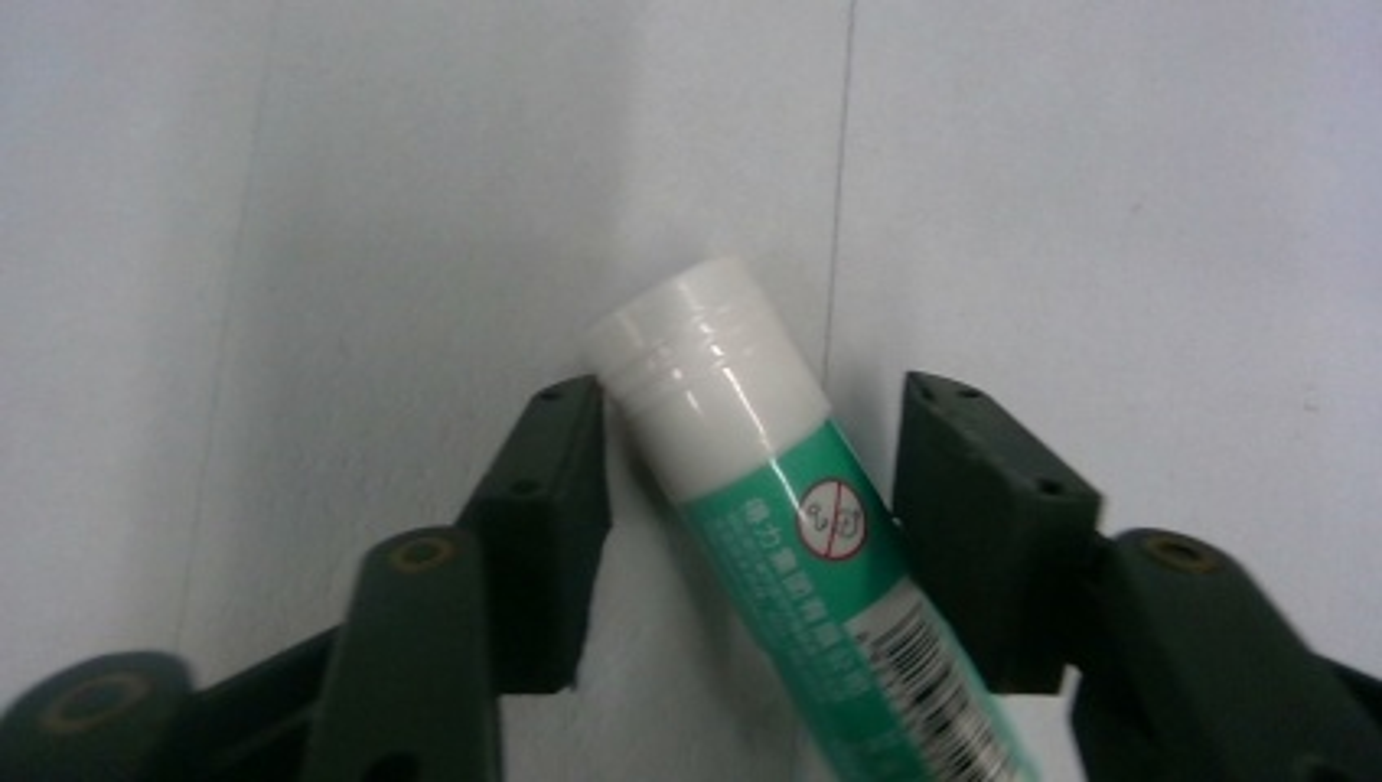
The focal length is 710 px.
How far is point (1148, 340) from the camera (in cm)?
12.0
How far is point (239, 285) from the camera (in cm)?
10.6
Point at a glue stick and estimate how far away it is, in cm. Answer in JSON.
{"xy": [783, 503], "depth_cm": 8.8}
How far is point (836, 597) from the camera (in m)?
0.09
